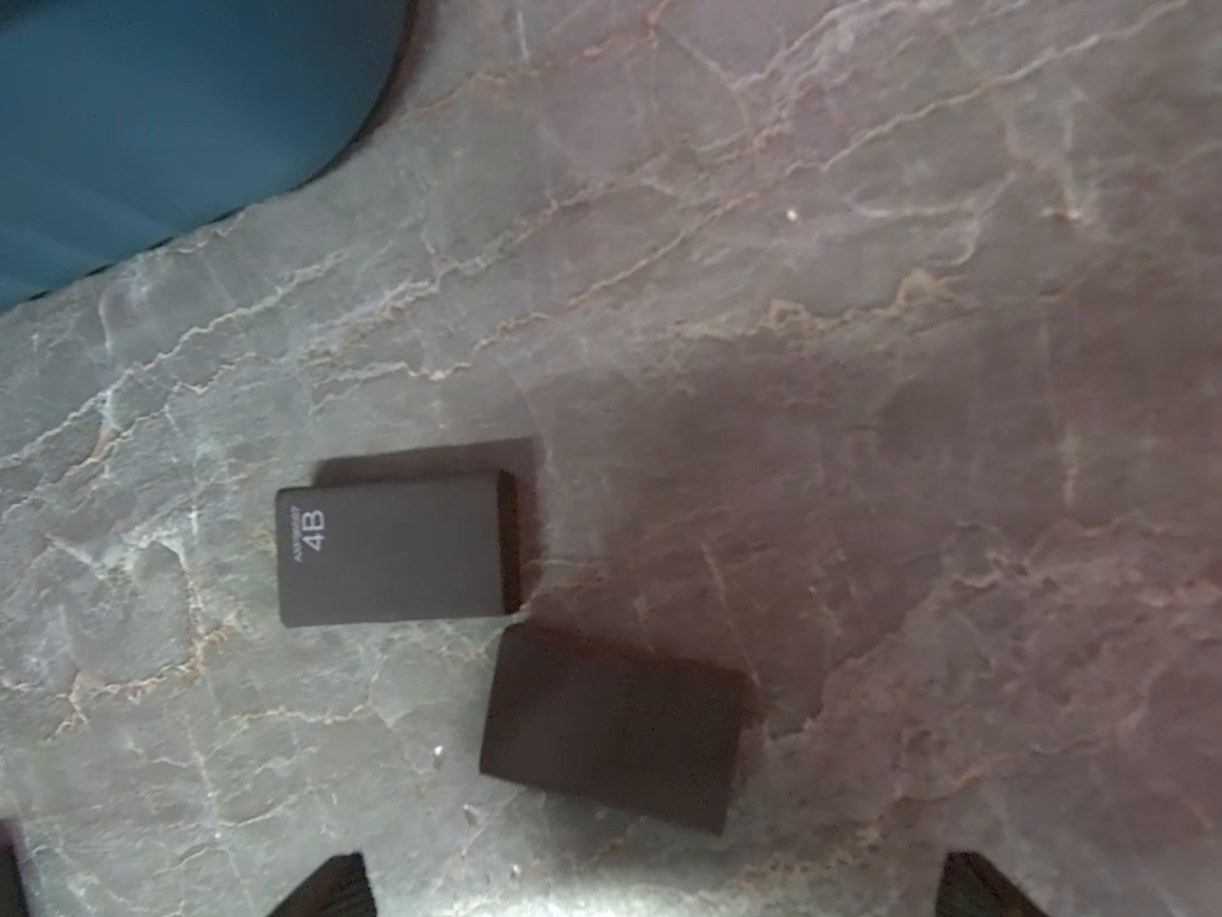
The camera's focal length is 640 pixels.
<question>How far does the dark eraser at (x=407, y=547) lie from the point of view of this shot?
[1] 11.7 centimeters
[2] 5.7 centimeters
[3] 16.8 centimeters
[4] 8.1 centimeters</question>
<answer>[1] 11.7 centimeters</answer>
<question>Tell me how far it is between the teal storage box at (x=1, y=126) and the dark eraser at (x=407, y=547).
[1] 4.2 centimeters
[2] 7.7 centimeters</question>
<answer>[2] 7.7 centimeters</answer>
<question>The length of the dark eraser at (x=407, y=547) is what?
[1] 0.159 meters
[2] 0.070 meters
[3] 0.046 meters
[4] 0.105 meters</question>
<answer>[3] 0.046 meters</answer>
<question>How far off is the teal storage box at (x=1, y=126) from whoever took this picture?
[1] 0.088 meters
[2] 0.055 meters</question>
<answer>[1] 0.088 meters</answer>
